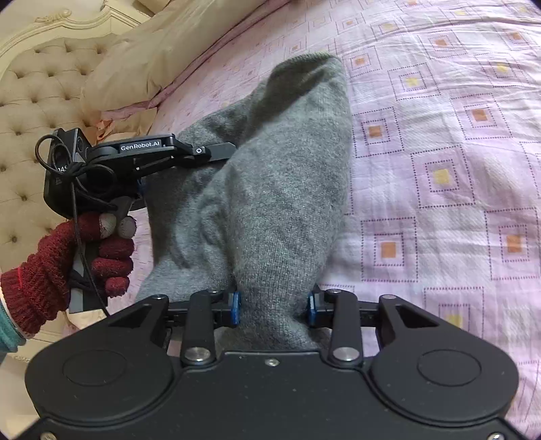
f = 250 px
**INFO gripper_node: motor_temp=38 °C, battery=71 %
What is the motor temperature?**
The motor temperature is 38 °C.

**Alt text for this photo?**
A black gripper holds a grey cloth over a bed while a gloved hand holds another black device at the left.

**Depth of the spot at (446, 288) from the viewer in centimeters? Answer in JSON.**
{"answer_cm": 11.1}

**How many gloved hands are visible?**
One

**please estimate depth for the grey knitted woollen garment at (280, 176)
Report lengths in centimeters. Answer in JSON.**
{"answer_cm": 15.2}

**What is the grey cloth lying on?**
The grey cloth is on a bed with a patterned sheet.

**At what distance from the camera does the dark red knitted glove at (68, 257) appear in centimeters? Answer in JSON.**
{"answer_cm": 17.2}

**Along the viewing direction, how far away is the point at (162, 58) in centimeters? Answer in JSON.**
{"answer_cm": 48.3}

